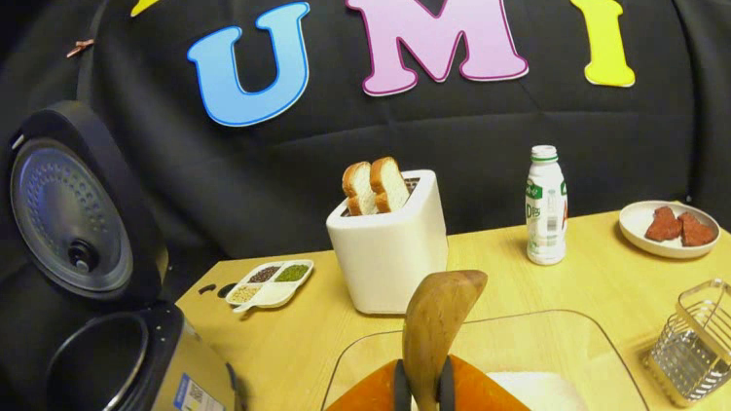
From this vantage point, how far off is the spot at 374,221? Roughly is fine. Reply in plain English.
The spot at 374,221 lies at roughly 14 in from the camera.
Please compare the spot at 639,312 and the spot at 576,397 and say which is nearer to the camera. Reply in plain English.
For the spot at 639,312 versus the spot at 576,397, closer to the camera is the spot at 576,397.
The spot at 660,231 is how far from the camera? Roughly is fine. Reply in plain English.
The spot at 660,231 lies at roughly 14 in from the camera.
Along the viewing direction, how far away is the spot at 446,54? Roughly is fine. Reply in plain English.
The spot at 446,54 is at a depth of 22 in.
Given 22 in, is the spot at 503,328 nearer the camera than that?
Yes
